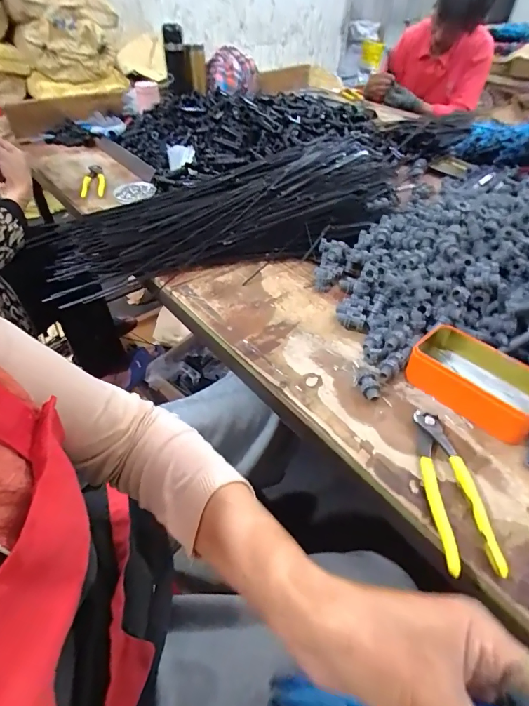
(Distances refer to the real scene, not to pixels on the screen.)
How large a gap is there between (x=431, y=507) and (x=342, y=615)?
0.219m

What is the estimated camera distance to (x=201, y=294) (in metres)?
0.621

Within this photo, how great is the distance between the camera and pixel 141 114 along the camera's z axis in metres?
1.159

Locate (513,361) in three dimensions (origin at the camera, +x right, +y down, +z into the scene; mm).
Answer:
(288, 10, 459)

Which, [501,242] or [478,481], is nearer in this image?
[478,481]

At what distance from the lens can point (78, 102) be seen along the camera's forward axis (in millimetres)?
1223

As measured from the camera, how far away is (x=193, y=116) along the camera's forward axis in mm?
1016

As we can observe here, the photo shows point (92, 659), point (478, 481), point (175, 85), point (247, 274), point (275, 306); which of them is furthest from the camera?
point (175, 85)

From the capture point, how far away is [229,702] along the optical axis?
35.0 cm

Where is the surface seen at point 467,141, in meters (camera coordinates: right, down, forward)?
(0.520, -0.542, 1.015)

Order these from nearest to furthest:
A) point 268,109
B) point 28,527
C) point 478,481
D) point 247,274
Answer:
point 28,527 → point 478,481 → point 247,274 → point 268,109

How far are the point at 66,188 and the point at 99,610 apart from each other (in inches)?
33.20

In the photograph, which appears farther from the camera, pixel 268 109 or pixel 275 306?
pixel 268 109

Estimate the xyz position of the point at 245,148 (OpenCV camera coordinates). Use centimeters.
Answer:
(-4.4, -46.7, 90.5)

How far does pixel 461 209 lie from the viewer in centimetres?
62.5

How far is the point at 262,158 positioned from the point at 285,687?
90.0cm

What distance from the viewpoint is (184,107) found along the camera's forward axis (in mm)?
1048

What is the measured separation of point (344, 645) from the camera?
186mm

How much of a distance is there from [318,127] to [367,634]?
1.096m

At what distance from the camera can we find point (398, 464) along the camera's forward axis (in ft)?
1.355

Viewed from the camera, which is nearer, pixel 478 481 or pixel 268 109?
pixel 478 481

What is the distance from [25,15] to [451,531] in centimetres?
232.1

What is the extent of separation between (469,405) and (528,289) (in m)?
0.200
